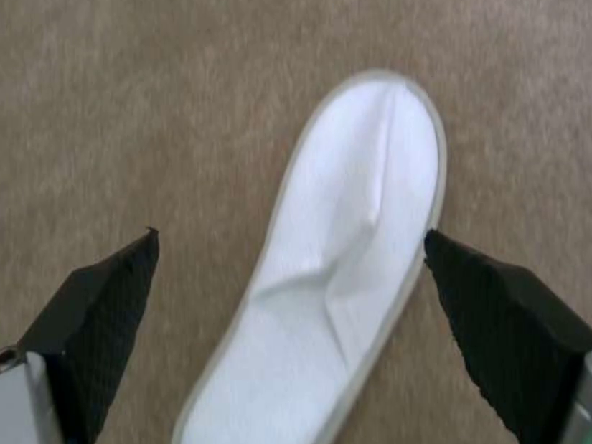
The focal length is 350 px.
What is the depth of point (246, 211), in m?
0.28
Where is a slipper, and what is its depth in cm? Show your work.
Location: (359, 202)
Endpoints: (258, 262), (395, 321)
Apparent span = √((395 - 258)² + (321 - 262)²) = 149 px
True span ≈ 9.6 cm
Depth = focal length × true span / apparent span = 350 × 9.6 / 149 = 22.6 cm
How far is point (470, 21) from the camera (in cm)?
28.1
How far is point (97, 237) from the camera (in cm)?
31.0
